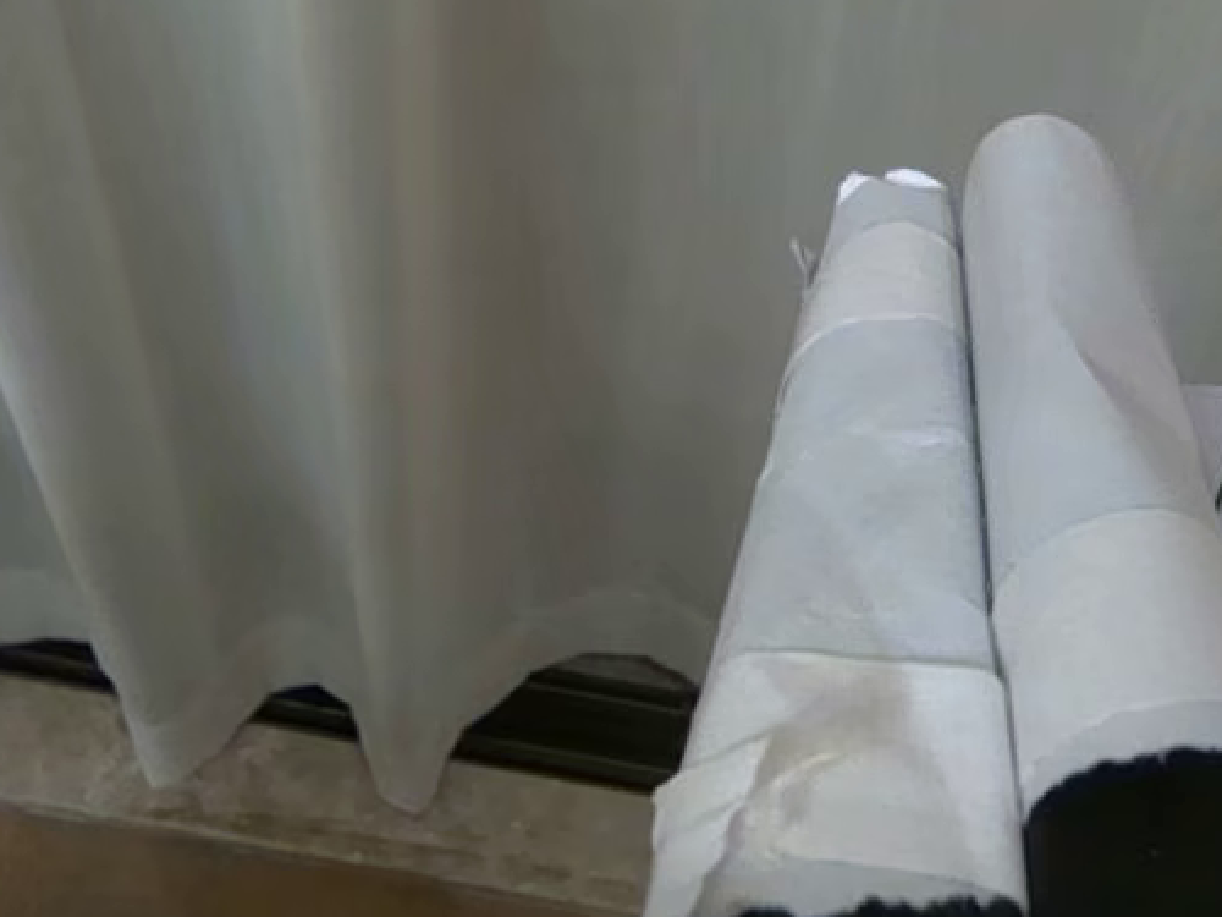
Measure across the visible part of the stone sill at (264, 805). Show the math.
Physical size ≈ 7.2 cm
Opposite edges: (256, 848), (279, 728)
Size in pixels = √((279 - 256)² + (848 - 728)²) = 122 px
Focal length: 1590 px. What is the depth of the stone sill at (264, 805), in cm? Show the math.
Depth = focal length × physical size / size in pixels = 1590 × 7.2 / 122 = 93.8 cm
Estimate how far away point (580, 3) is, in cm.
62.0
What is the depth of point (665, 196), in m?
0.709
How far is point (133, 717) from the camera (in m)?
0.918
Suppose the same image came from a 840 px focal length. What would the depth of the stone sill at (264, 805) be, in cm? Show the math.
Depth = focal length × physical size / size in pixels = 840 × 7.2 / 122 = 49.6 cm
